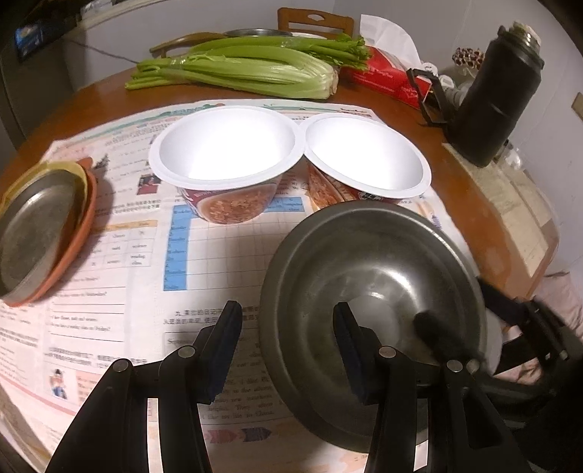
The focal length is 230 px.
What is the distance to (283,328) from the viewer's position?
109 mm

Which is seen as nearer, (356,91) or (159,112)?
(159,112)

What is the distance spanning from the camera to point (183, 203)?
17.4 centimetres

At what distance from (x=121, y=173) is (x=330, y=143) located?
0.206 m

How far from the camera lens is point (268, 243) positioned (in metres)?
0.164

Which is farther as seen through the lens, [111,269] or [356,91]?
[356,91]

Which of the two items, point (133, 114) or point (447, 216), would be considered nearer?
point (447, 216)

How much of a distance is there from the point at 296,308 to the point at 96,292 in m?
0.145

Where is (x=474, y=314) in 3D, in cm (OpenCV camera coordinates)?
(11.4, 4.6, 10.5)

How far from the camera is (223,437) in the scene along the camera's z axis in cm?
9.2

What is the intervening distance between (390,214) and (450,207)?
0.148 meters

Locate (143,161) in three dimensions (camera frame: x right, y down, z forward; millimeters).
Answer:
(-151, -79, 196)

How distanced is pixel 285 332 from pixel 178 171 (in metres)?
0.130

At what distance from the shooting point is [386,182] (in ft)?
0.621

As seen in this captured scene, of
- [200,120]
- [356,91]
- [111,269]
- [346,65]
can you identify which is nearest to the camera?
[111,269]

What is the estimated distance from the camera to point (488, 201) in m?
0.250

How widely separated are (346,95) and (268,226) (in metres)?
0.305

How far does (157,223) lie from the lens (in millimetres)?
160

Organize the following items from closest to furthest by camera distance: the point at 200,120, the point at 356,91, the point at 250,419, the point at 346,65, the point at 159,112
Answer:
the point at 250,419 < the point at 200,120 < the point at 159,112 < the point at 346,65 < the point at 356,91

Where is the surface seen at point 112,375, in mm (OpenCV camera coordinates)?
(-64, 49, 53)

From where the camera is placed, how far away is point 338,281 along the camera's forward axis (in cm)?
14.4

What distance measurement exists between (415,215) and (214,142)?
16.2 centimetres

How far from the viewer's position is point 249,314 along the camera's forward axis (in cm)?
13.6
